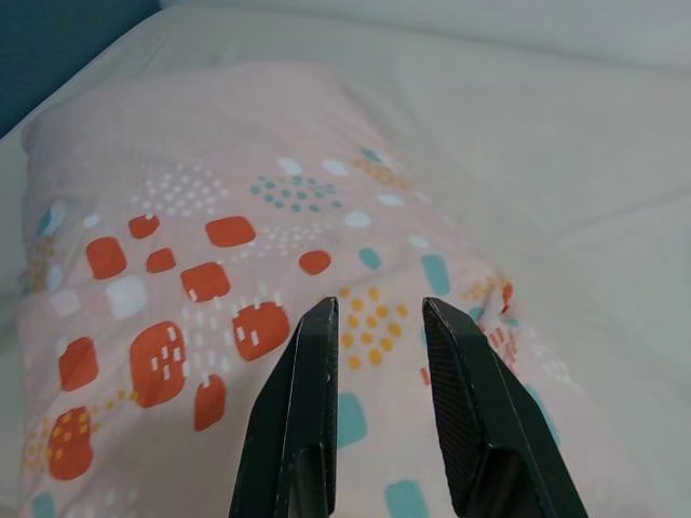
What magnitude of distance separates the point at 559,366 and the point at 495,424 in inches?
9.69

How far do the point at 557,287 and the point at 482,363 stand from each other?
0.415 meters

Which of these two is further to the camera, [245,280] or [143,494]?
[245,280]

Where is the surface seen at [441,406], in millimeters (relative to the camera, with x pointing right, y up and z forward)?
(20, -33, 93)

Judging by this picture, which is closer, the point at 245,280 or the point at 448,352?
the point at 448,352

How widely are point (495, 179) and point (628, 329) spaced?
227 millimetres

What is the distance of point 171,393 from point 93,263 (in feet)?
0.371

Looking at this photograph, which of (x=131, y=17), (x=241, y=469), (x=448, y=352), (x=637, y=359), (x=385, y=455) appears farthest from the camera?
(x=131, y=17)

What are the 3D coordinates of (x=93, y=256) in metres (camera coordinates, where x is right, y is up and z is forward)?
(-0.170, -0.002, 0.292)

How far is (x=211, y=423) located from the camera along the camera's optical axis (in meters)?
0.225

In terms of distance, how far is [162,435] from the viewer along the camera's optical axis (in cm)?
22.5

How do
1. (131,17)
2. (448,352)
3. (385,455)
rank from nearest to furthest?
(448,352), (385,455), (131,17)

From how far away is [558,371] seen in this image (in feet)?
0.918

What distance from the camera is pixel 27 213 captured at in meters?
0.359

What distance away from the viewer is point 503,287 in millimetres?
296

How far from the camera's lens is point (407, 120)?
627mm

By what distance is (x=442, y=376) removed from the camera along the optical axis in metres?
0.093

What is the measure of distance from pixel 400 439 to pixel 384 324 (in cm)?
6.2

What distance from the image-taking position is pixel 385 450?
0.213m

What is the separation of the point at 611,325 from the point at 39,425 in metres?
0.466

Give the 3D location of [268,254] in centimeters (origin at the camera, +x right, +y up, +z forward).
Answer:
(-5.0, 0.0, 28.2)

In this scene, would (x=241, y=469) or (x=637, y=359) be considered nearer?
(x=241, y=469)

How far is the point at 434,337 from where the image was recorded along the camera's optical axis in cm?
10.2
